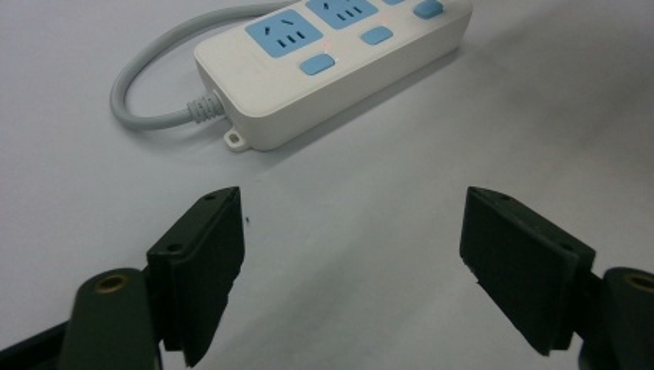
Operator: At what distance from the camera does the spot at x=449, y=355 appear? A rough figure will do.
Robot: Looks like 132 mm.
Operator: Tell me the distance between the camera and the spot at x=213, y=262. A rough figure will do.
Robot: The depth is 78 mm.
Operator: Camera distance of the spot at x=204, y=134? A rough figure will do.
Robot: 189 mm or so.
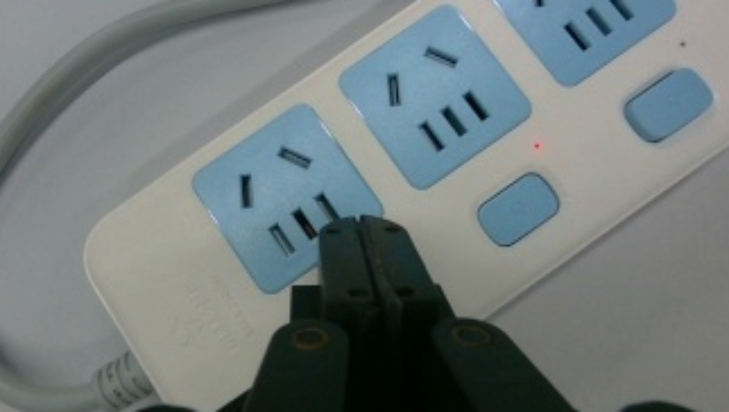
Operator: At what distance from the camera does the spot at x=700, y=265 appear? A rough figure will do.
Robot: Looks like 145 mm.
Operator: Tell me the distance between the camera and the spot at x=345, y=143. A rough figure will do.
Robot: The depth is 117 mm.
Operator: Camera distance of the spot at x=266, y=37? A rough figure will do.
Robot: 151 mm or so.
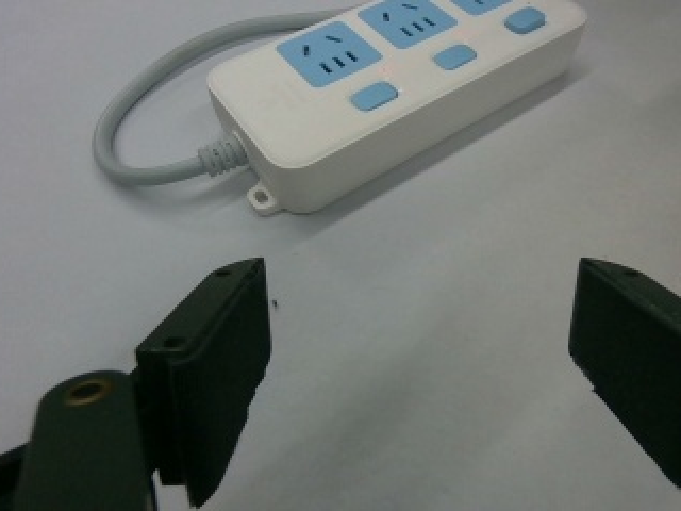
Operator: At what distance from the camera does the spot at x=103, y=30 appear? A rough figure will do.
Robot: Looks like 264 mm.
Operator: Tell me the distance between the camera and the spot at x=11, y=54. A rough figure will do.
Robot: The depth is 256 mm.
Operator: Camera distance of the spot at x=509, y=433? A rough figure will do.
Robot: 137 mm or so.
